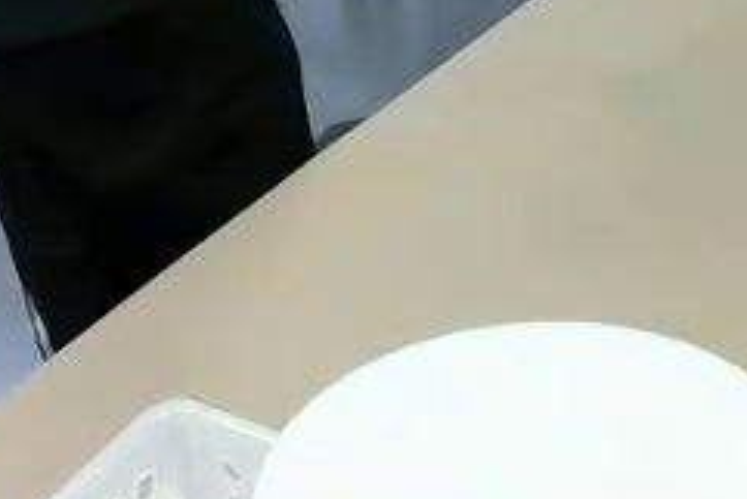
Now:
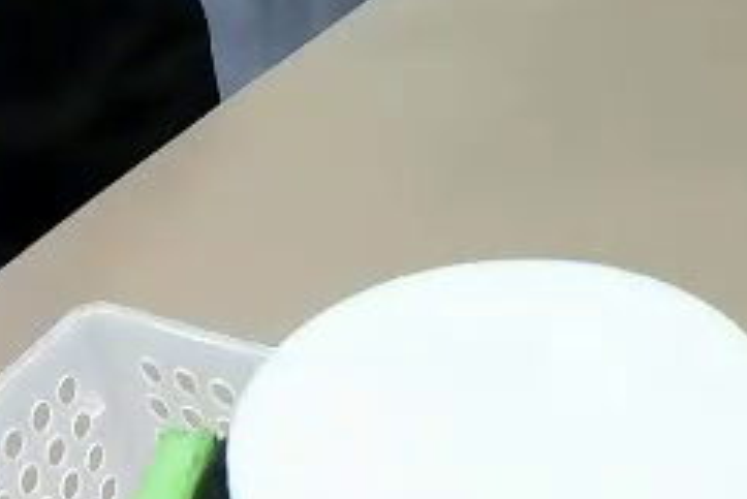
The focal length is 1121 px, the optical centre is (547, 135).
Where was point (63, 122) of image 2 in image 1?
[153, 157]
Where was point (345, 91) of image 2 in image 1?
[435, 149]
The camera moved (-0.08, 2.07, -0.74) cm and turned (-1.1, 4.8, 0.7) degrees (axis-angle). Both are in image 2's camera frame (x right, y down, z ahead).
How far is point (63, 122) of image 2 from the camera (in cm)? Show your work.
In image 1: (153, 157)
Lens distortion: too large to triangulate
Estimated depth ≈ 103.2 cm
